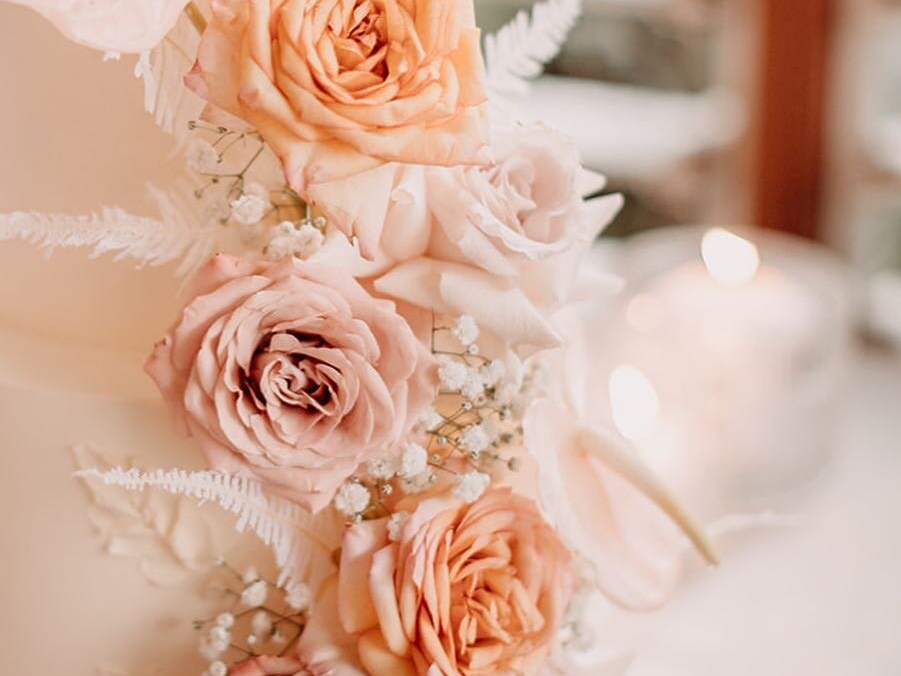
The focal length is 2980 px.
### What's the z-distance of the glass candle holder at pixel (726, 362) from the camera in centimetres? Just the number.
99.5

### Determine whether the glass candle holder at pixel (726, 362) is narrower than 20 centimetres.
yes

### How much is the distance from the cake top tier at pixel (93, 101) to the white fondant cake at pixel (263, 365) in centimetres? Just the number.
8.6

